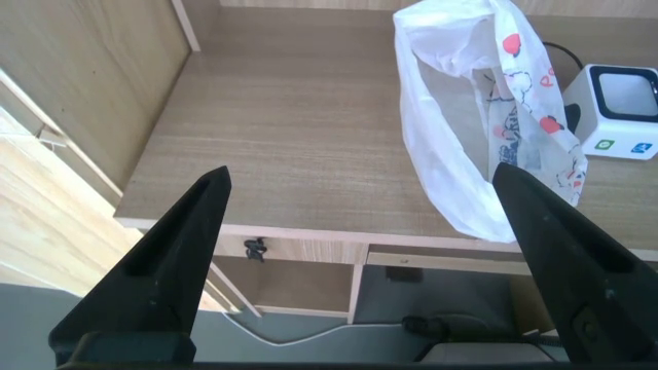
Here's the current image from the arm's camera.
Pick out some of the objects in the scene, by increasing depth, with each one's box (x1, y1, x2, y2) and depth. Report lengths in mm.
1. white electronic device: [563, 65, 658, 159]; 433 mm
2. white plastic bag: [394, 0, 587, 243]; 524 mm

